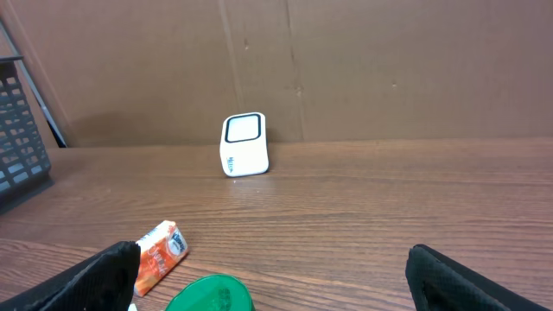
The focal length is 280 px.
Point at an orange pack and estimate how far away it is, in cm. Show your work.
Position in the image: (164, 247)
Edges: (138, 240), (168, 271)
Apparent size = sqrt((168 - 138)**2 + (271 - 240)**2) = 43 px
Real size ~ 5.3 cm
Depth = focal length * real size / apparent size = 280 * 5.3 / 43 = 34.5 cm
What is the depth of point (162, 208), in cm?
48.4
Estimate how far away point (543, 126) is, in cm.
49.4
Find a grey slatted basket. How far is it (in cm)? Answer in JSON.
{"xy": [23, 163], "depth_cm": 57.6}
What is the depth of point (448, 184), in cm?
42.0
